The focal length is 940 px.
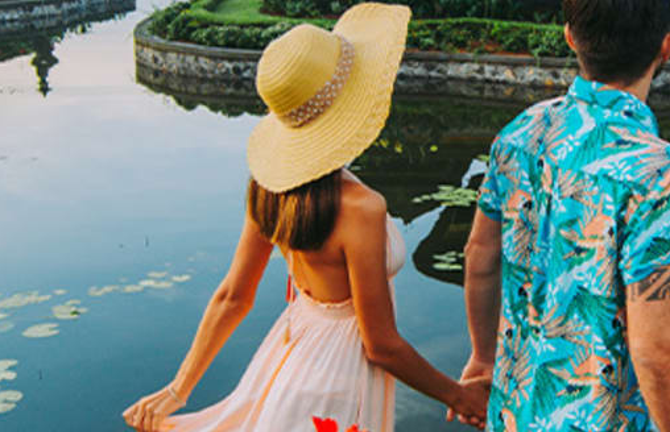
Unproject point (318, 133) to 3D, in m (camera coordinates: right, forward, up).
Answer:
(-0.04, 2.39, 0.21)

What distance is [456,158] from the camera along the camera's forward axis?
1068 centimetres

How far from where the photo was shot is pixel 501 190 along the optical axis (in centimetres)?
235

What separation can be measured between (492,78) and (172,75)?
222 inches

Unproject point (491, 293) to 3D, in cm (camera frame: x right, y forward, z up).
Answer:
(41, 253, -20)

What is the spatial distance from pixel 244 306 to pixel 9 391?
3.40 metres

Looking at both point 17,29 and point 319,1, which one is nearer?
point 319,1

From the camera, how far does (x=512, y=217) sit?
7.66ft

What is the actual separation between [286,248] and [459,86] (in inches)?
510

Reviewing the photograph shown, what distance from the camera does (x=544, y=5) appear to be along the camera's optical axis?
17.7 meters

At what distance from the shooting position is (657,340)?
2.00m

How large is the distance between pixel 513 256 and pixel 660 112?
38.2ft

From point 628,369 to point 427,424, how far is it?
3.21 meters

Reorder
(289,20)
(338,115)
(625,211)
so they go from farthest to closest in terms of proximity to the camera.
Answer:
1. (289,20)
2. (338,115)
3. (625,211)

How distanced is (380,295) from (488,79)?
1312 centimetres

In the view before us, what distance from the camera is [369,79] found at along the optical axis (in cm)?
248

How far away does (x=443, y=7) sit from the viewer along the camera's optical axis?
688 inches

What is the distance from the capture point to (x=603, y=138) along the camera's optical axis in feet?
6.70

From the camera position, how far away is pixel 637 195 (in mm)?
1991

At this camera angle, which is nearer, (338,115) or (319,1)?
(338,115)

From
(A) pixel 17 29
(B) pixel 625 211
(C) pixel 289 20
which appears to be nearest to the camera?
(B) pixel 625 211

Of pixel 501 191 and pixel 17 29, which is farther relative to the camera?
pixel 17 29

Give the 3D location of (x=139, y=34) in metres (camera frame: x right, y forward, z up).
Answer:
(-3.93, 18.31, 3.64)
